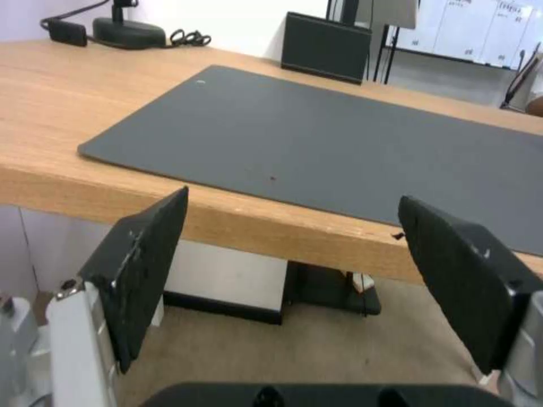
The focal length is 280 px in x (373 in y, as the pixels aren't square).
Q1. quick q: pixel <196, 221> farther from cam than pixel <380, 129>? Answer yes or no.
A1. no

Q2. Now determine: pixel <327, 232> or pixel <87, 364>, which is farther from the camera?
A2. pixel <327, 232>

Q3. How far apart, point to point, are pixel <380, 129> and pixel <186, 261>?
A3. 876 mm

Q4. is pixel <186, 261> closer than 700 mm to the camera
Answer yes or no.
A4. no

Q5. Does pixel <526, 320> appear closer to the camera than pixel <46, 61> in this picture? Answer yes or no.
A5. yes

Q6. What's the distance between pixel <196, 221> and pixel <526, 320>?
A6. 175 mm

Q7. how far is pixel <46, 61> from pixel <87, 364> in real life
A7. 454 mm

